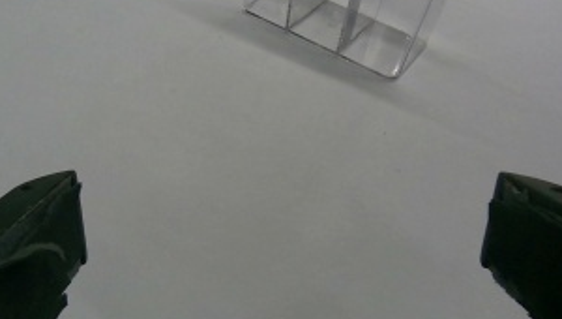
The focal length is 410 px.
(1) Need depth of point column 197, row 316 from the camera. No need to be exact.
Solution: 17 cm
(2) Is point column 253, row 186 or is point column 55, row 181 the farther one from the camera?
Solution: point column 253, row 186
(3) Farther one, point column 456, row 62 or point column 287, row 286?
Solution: point column 456, row 62
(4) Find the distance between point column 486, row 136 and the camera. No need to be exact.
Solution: 25 cm
